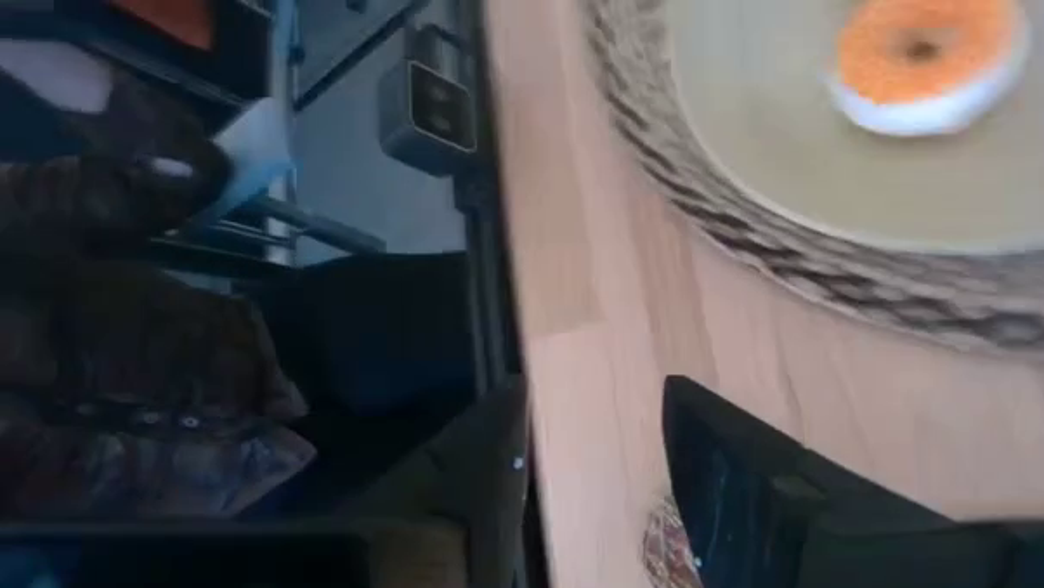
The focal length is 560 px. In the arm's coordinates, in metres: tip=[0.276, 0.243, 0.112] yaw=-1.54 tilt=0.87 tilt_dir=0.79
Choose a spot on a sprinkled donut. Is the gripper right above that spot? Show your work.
Sprinkled donut: pixel (932, 52)
Going straight down, the gripper lands at: (800, 423)
Gap right in the image ≈ 0.058 m
Gap up in the image ≈ 0.105 m
Image right, in the arm's axes = (cos(yaw), sin(yaw)) = (cos(-1.54), sin(-1.54)) = (0.031, -1.000)
Image up, in the arm's axes = (-sin(yaw), cos(yaw)) = (1.000, 0.031)
Move = gap right · image right + gap up · image up = 0.058 · (0.031, -1.000) + 0.105 · (1.000, 0.031) = (0.107, -0.055) m
Target = tip + move = (0.276, 0.243) + (0.107, -0.055) = (0.383, 0.188) m
Distance to move = √(0.107² + (-0.055)²) = 0.120 m
Lined up (within 0.02 m)? 0.120 ≥ 0.02, so no
